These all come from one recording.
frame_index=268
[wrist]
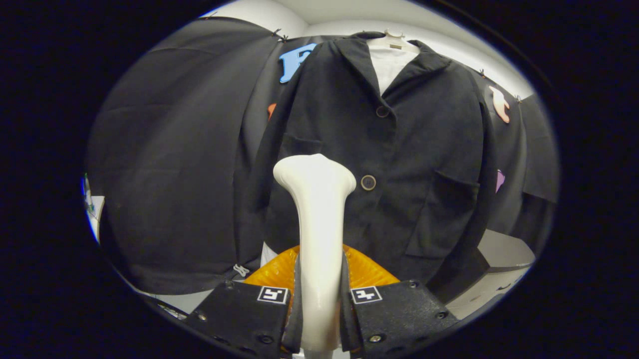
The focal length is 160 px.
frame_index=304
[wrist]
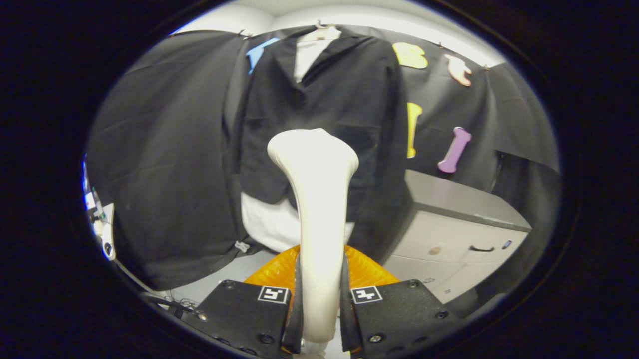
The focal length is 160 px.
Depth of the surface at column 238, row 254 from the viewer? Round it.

About 67 centimetres

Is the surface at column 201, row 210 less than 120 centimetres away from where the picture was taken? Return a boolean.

True

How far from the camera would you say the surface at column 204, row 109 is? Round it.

About 57 centimetres

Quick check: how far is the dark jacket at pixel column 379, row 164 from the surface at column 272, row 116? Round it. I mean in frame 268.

About 23 centimetres

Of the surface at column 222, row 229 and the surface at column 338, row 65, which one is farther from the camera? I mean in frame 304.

The surface at column 222, row 229

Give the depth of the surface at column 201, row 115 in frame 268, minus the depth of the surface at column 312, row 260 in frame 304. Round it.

40 centimetres

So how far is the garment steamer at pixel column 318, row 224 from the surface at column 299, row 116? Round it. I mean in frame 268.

About 22 centimetres

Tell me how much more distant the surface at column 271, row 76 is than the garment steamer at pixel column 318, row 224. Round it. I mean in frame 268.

About 58 centimetres

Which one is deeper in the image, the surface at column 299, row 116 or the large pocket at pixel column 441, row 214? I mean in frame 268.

The surface at column 299, row 116

